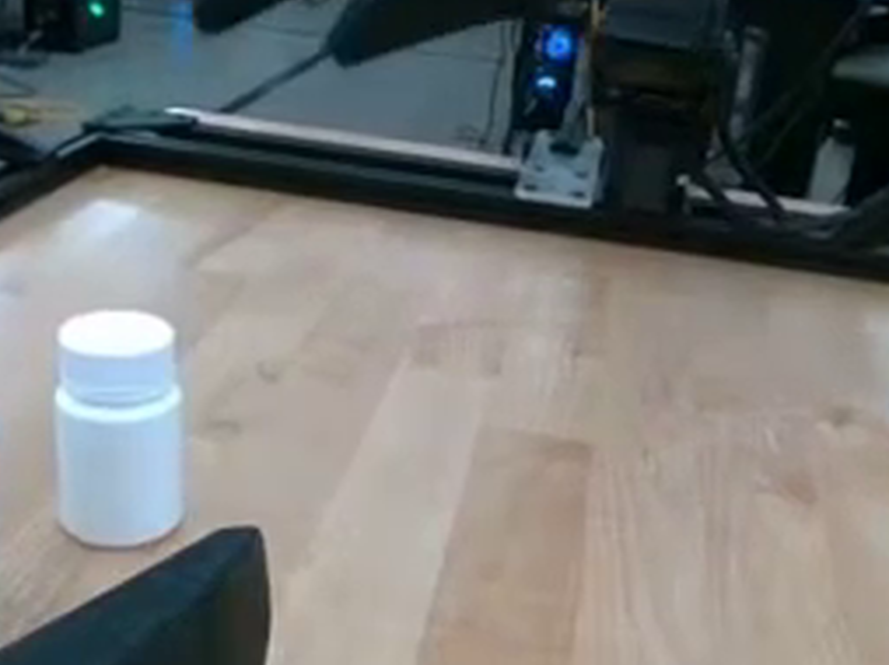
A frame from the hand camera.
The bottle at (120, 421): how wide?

3.8 cm

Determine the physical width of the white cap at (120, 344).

3.5 cm

